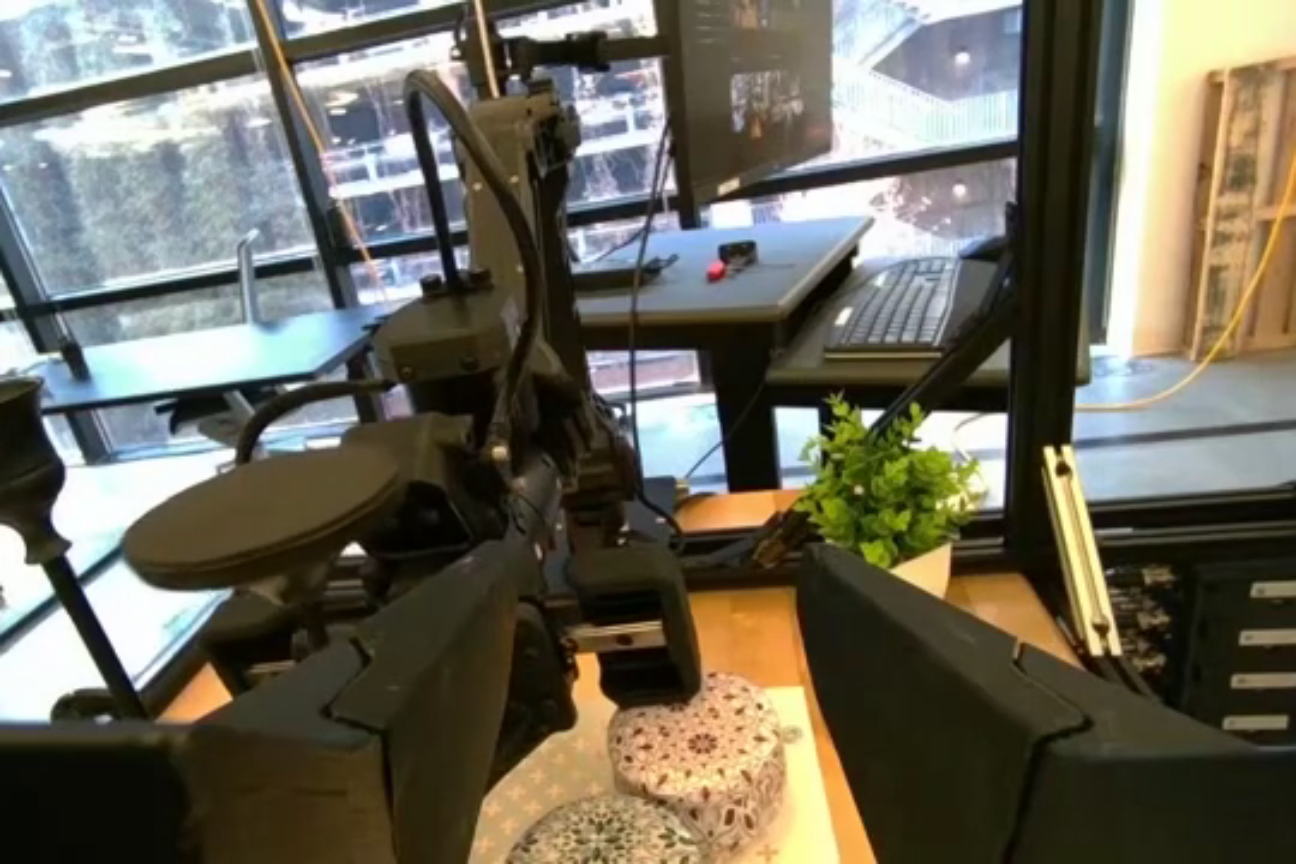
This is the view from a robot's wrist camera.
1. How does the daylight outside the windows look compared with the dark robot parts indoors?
Very bright, overexposed in places.
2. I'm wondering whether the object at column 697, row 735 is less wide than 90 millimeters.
yep
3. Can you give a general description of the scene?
Two dark gripper fingers reach over a wooden work surface holding two round, ornately patterned objects and a leafy green potted plant. A dark robot arm stands nearby. Behind it are desks, a keyboard, a monitor and large windows looking outside.
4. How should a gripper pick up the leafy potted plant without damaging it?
Grip the pot, not the leaves.
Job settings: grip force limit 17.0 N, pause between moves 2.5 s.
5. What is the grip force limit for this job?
The grip force limit is 17.0 N.
